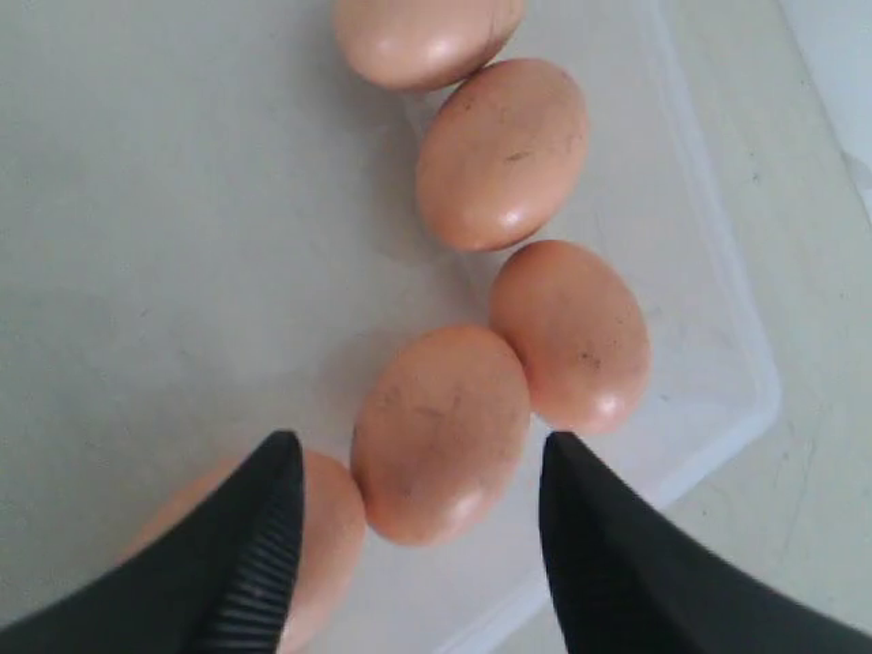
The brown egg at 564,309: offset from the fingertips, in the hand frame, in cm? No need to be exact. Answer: right: 4 / up: 1 / forward: 7
